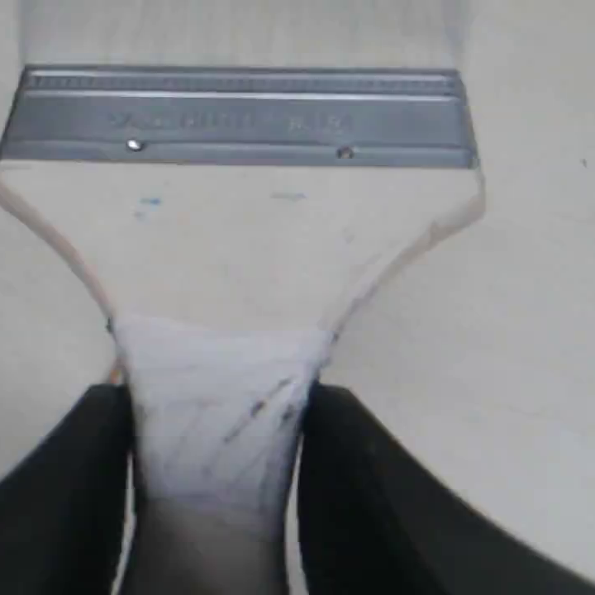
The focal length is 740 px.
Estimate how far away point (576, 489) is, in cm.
25.6
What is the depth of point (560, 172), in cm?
28.5
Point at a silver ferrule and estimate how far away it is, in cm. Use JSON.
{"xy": [235, 116], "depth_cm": 12.9}
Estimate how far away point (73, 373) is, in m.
0.28
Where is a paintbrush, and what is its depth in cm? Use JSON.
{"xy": [235, 230], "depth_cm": 11.9}
